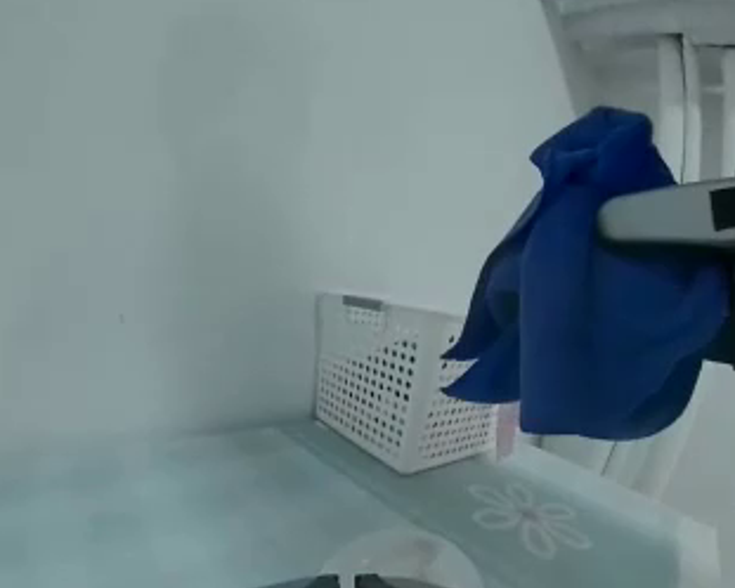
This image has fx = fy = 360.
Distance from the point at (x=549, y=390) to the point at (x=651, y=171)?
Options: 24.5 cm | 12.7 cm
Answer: 12.7 cm
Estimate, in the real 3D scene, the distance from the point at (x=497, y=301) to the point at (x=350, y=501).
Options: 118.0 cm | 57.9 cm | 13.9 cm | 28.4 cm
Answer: 28.4 cm
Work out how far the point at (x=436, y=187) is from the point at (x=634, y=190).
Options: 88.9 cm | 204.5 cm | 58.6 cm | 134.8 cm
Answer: 58.6 cm
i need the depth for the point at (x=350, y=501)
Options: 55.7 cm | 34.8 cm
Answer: 34.8 cm
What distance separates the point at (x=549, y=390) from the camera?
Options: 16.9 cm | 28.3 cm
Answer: 16.9 cm
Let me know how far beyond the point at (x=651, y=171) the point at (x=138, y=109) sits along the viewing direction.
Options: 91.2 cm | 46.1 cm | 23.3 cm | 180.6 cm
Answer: 23.3 cm
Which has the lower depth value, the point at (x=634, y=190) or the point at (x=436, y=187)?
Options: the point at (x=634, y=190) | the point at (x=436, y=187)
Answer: the point at (x=634, y=190)
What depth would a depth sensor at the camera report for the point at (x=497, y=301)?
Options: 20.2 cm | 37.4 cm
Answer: 20.2 cm
